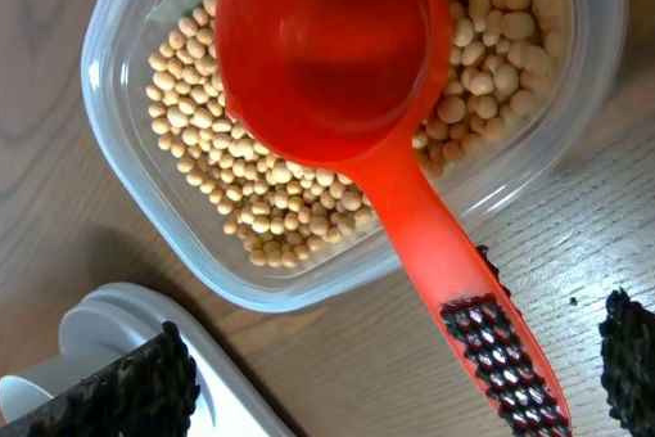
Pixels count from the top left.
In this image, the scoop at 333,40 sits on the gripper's left.
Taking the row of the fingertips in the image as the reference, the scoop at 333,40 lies above it.
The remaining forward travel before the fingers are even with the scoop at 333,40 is 65 millimeters.
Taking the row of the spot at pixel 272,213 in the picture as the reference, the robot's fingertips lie below it.
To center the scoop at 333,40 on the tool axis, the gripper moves 15 millimeters left and 64 millimeters up.
